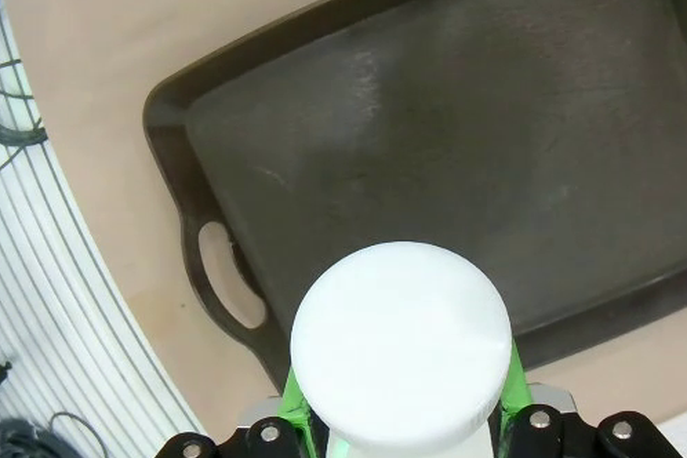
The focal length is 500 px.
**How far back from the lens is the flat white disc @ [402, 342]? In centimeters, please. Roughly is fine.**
approx. 11 centimeters

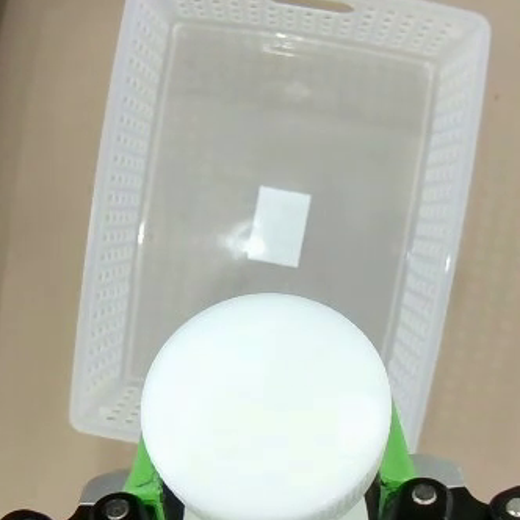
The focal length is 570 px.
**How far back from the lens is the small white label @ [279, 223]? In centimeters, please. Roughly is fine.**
approx. 39 centimeters

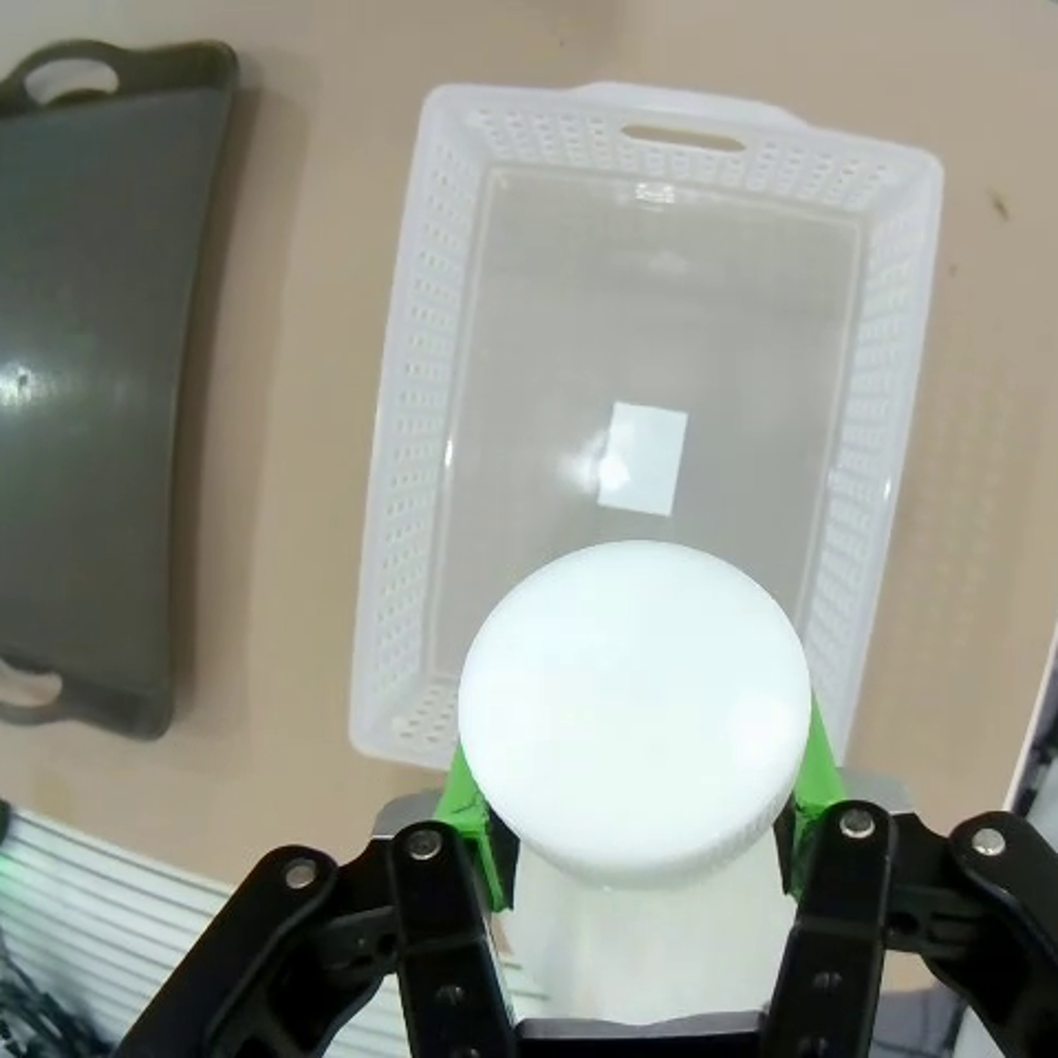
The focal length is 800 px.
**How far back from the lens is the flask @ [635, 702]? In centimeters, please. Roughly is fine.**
approx. 11 centimeters

